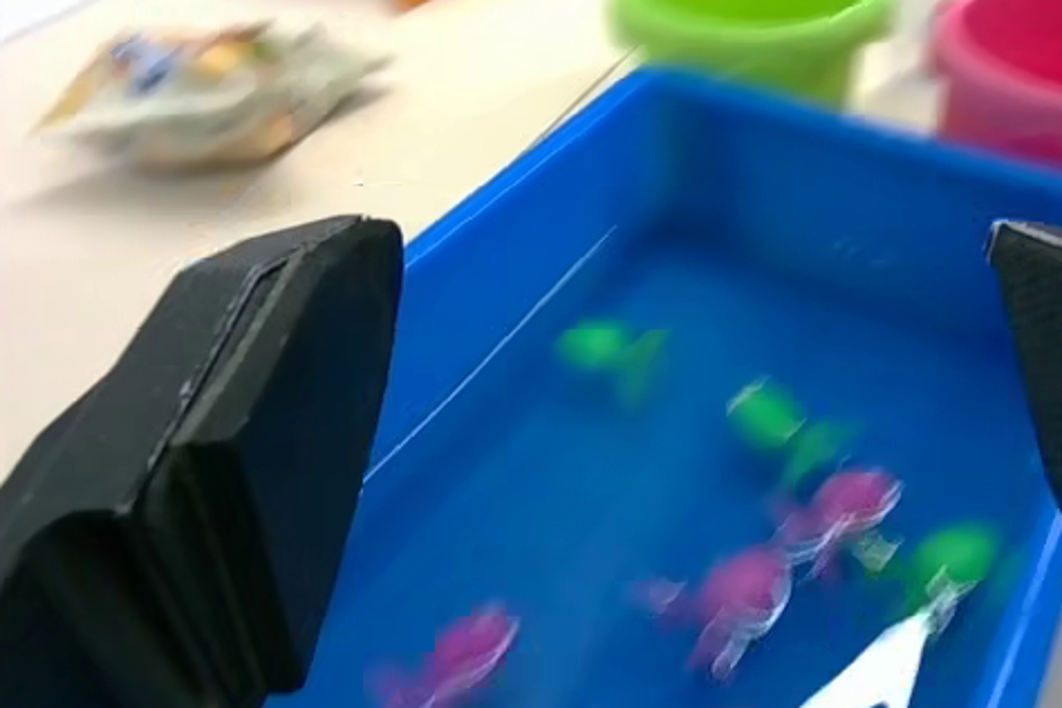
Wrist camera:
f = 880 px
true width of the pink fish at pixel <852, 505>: 1.8 centimeters.
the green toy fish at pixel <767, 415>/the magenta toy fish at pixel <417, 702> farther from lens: The green toy fish.
